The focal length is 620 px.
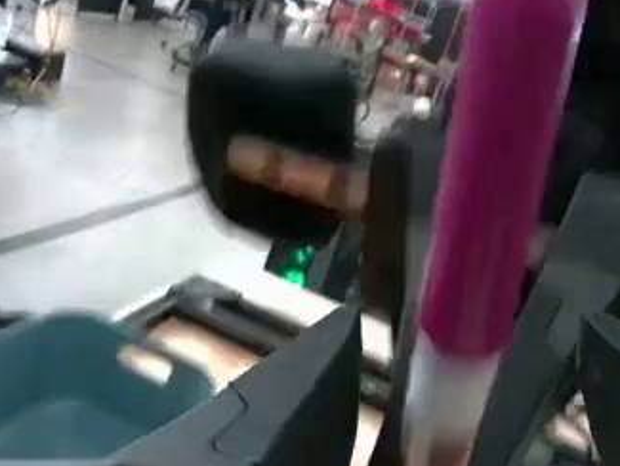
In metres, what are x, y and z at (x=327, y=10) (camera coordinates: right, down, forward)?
(0.143, -1.660, 4.675)

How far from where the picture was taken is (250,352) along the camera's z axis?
68.0 cm

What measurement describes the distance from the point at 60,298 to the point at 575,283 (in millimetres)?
2345

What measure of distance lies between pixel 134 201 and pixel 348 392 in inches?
128.29

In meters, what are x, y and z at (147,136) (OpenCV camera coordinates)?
(-0.999, -0.611, 4.180)

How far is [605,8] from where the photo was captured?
13.8 cm

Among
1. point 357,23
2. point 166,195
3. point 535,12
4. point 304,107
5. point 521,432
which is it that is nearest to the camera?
point 535,12

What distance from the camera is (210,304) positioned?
714 mm

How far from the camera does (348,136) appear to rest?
0.574 feet

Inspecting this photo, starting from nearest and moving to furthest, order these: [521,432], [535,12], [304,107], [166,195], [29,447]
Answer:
[535,12] < [521,432] < [304,107] < [29,447] < [166,195]

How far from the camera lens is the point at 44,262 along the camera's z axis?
247.6 cm

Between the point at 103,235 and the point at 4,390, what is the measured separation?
241.1 cm

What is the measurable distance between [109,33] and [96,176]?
2.241 metres

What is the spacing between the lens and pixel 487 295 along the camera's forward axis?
6.9 cm

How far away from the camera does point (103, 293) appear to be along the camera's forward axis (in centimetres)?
238.8

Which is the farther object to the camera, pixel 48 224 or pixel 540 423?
pixel 48 224

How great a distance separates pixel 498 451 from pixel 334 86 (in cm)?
10.2

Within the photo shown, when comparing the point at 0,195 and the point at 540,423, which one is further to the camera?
the point at 0,195

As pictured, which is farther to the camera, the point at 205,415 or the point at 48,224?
the point at 48,224

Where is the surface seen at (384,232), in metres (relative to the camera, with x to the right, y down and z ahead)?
(0.020, 0.000, 0.160)

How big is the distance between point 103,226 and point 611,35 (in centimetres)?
291.7

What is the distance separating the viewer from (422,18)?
4.542 metres

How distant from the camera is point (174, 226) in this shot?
10.219ft
